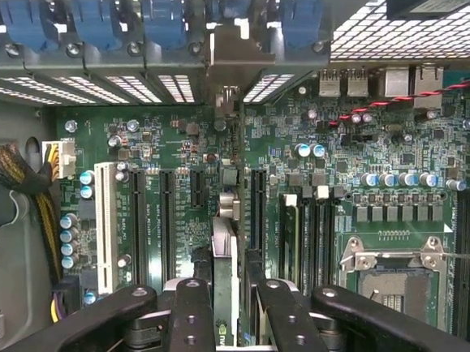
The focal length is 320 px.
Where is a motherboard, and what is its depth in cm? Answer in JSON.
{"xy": [348, 198], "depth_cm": 22.0}
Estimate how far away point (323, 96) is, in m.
0.201
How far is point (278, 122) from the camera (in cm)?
21.7
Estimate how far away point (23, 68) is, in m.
0.108
